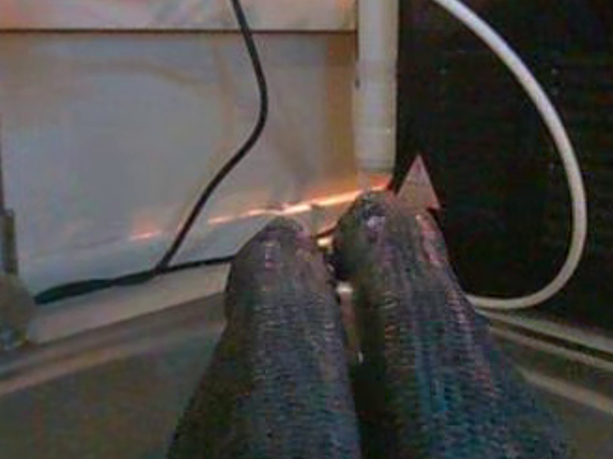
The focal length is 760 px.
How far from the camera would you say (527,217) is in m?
0.54

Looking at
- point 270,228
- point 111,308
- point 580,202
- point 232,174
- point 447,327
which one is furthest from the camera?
point 232,174

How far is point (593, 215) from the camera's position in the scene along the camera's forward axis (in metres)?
0.51

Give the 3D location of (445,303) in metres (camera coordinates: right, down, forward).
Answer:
(0.013, 0.007, 0.074)

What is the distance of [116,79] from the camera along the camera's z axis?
0.55 meters

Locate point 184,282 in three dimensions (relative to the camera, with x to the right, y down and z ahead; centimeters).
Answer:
(-9.7, 4.2, 59.6)

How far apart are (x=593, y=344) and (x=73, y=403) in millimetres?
341

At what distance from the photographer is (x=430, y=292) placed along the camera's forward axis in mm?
75

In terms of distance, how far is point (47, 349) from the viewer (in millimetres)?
480

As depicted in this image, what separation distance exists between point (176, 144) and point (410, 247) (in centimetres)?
53.3

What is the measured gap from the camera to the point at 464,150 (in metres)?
0.56

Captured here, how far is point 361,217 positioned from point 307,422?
0.04 m

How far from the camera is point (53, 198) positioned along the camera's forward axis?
538 mm

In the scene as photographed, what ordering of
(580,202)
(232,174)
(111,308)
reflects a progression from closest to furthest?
(580,202) → (111,308) → (232,174)

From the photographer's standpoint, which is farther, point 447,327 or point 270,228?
point 270,228

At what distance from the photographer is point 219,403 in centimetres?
6.7

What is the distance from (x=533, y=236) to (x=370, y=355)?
49.1cm

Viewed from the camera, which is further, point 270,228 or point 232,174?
point 232,174

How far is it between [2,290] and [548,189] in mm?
359

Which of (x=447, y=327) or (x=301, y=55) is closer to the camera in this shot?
(x=447, y=327)

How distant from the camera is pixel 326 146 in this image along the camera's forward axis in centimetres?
73.2

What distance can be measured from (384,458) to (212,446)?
1.4 cm

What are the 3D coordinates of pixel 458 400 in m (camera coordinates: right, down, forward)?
(0.012, 0.014, 0.063)
